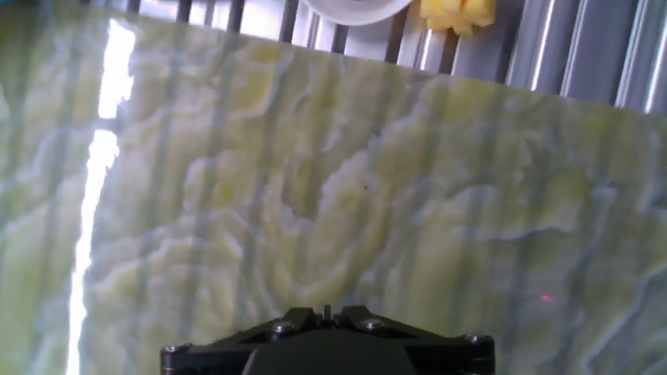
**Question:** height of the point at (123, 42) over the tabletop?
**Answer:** 0.000 m

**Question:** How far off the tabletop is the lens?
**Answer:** 0.350 m

